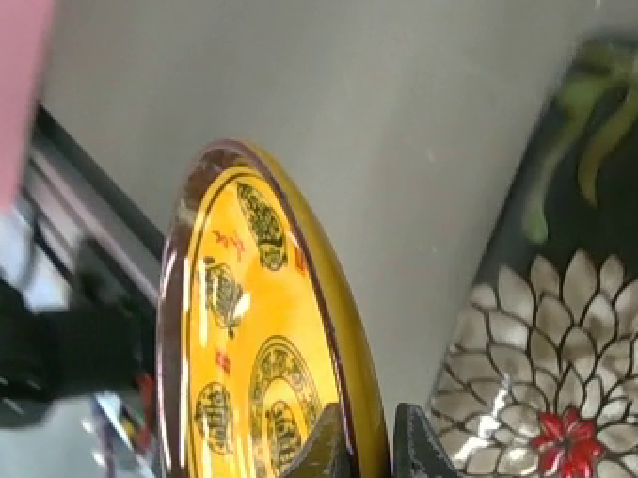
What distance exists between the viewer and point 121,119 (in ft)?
1.760

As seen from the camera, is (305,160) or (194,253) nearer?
(194,253)

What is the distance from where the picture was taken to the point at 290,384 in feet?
0.598

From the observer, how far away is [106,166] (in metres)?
0.558

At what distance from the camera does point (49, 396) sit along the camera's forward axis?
45.2cm

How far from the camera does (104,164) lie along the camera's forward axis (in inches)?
21.95

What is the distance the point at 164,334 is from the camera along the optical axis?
242mm

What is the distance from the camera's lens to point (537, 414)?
0.267 meters

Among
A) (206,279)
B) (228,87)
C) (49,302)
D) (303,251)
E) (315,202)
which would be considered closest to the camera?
(303,251)

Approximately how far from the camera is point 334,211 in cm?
36.8

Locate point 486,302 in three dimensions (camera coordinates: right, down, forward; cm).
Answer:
(6.3, 2.4, 27.1)

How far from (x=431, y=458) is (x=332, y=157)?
0.271 m

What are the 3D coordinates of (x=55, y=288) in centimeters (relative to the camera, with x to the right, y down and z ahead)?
(-21.7, 4.3, 63.6)

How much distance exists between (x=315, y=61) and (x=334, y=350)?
0.276 metres

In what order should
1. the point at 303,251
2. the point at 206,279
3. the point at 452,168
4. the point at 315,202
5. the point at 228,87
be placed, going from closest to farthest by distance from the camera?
the point at 303,251 → the point at 206,279 → the point at 452,168 → the point at 315,202 → the point at 228,87

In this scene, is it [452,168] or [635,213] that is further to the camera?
[452,168]

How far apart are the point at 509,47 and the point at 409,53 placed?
0.174 ft

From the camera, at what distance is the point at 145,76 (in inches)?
19.92

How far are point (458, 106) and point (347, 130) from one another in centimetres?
6.8

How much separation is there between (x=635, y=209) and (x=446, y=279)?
9.5 centimetres

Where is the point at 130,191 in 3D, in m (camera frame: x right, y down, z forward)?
(-0.128, -0.032, 0.529)

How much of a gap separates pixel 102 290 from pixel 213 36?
0.682 ft

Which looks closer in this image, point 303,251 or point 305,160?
point 303,251
